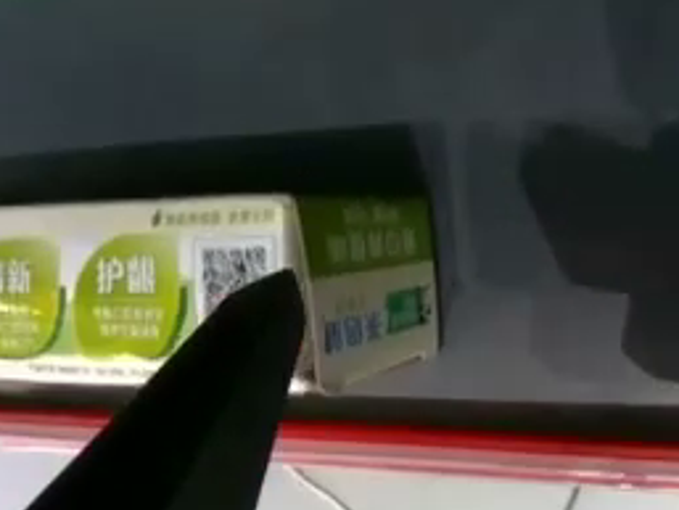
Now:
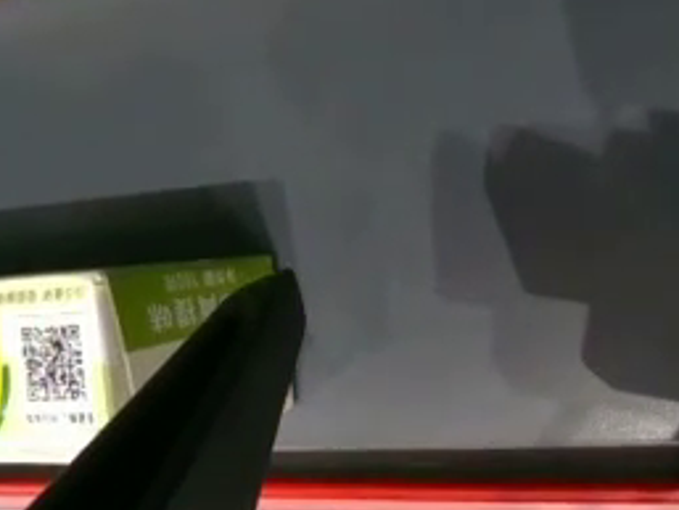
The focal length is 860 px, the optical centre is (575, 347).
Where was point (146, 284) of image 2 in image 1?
[325, 213]
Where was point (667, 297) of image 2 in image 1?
out of view
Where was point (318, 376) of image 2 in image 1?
[464, 324]
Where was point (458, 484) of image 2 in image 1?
[603, 439]
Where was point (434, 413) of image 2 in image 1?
[586, 365]
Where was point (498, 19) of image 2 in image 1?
out of view
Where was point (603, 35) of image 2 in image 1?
out of view
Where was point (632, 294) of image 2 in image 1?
out of view
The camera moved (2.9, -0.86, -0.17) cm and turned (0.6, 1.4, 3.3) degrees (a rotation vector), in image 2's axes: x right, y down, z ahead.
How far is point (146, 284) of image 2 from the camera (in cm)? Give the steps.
In image 1: (325, 213)
Lens distortion: small
With the camera's turn undone = (325, 213) rotated by (-0.6, -1.4, -3.3) degrees = (295, 237)
Parallax in x = 295 − 146 = 149 px
Pixels from centre = 295 − 575 = -280 px
Depth = (focal length × move right − pixels from centre × move ahead) / parallax = (860 × 2.9 − (-280) × (-0.17)) / 149 = (2494 − 47.6) / 149 = 2446.4 / 149 = 16.4 cm
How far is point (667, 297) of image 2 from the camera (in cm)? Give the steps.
In image 1: out of view, so can't triangulate
Depth ≈ 17.0 cm
